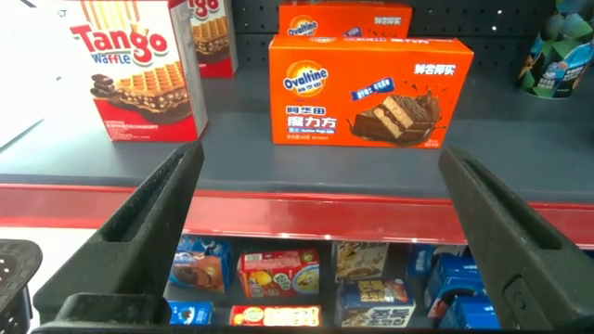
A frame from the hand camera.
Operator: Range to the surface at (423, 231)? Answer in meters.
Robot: 0.259
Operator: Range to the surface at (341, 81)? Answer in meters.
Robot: 0.266
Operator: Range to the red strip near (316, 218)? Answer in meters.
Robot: 0.260
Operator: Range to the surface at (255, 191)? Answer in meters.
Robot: 0.264
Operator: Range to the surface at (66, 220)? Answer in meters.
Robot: 0.274
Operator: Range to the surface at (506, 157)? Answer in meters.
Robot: 0.302
